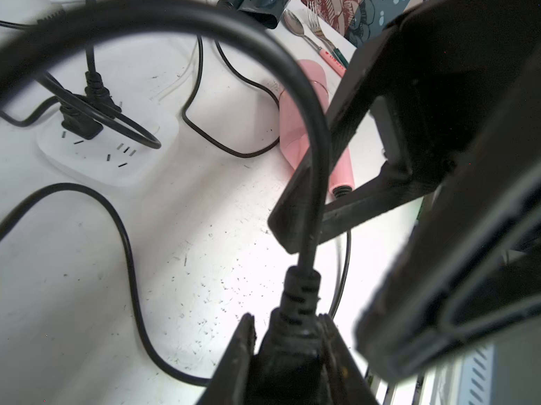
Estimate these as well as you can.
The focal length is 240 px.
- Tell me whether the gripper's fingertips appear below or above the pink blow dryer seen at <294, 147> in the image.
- Below
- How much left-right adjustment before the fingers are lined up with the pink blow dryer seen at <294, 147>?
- Right by 0.011 m
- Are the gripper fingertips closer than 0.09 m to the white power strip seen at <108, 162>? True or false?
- False
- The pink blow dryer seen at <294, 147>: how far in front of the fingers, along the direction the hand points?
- 0.196 m
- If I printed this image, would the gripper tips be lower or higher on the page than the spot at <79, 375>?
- Higher
